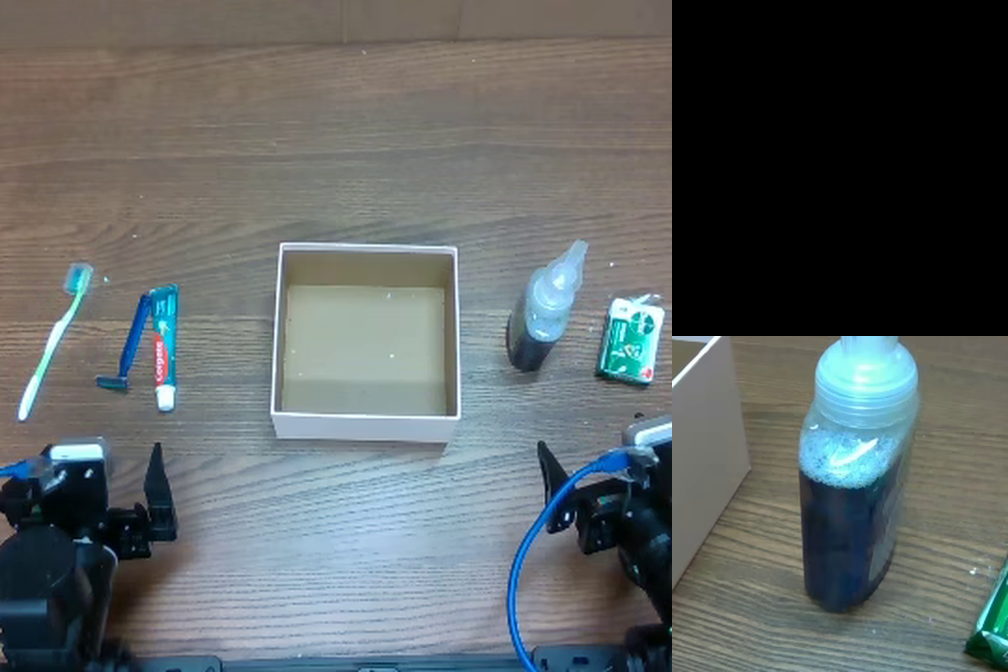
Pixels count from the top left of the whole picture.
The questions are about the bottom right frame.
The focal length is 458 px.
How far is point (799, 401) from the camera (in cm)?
39.4
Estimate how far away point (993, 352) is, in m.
0.446
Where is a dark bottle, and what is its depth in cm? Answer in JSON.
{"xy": [852, 495], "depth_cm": 17.8}
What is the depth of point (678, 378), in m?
0.221
